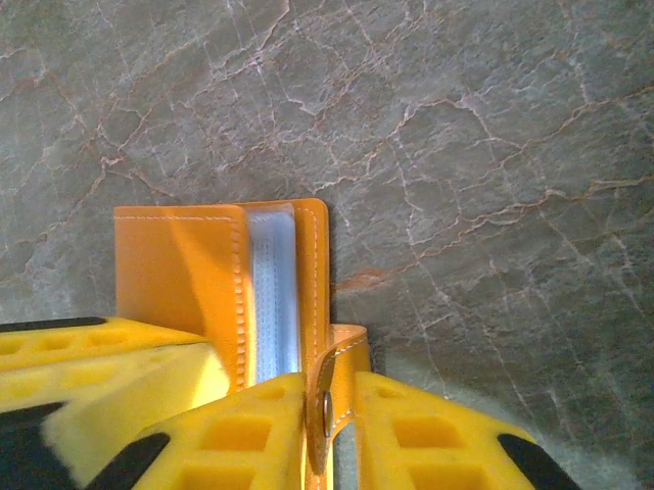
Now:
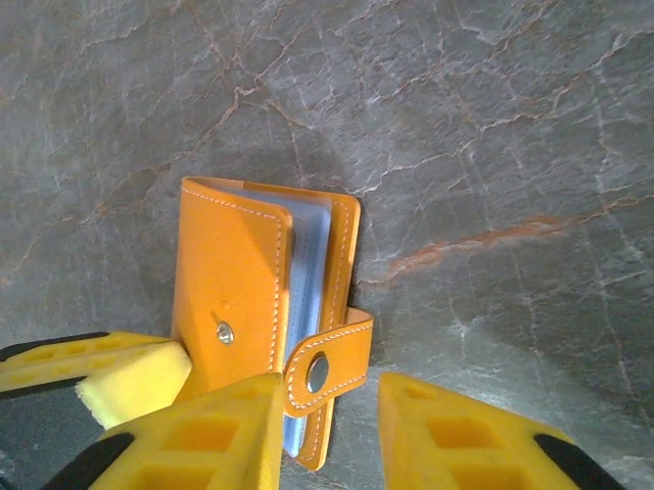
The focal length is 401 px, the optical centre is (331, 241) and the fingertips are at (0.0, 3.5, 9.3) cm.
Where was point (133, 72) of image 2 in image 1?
[4, 143]
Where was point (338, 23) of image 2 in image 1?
[186, 96]
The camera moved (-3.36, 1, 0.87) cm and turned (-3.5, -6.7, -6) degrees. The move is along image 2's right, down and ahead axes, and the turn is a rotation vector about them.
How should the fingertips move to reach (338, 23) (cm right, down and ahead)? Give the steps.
Same point in image 1: (186, 96)
Lens distortion: small
Without the rotation = (186, 96) rotated by (3.5, 6.7, 6) degrees = (251, 61)
Disparity in x = 251 - 338 = -87 px
Pixels from centre = 251 - 331 = -80 px
Depth = (focal length * move right - pixels from centre * move ahead) / disparity = (401 * (-3.36) - (-80) * 0.87) / (-87) = (-1347.36 - (-69.6)) / (-87) = -1277.76 / (-87) = 14.7 cm
Right of the camera = (x - centre x) * depth / focal length = (338 - 331) * 14.7 / 401 = 0.3 cm
Down from the camera = (y - centre y) * depth / focal length = (23 - 241) * 14.7 / 401 = -8.0 cm
Offset = (right, down, depth) - fingertips = (0.3, -8.0, 14.7) - (0.0, 3.5, 9.3) = (0.3, -11.5, 5.4) cm
Between the fingers? no
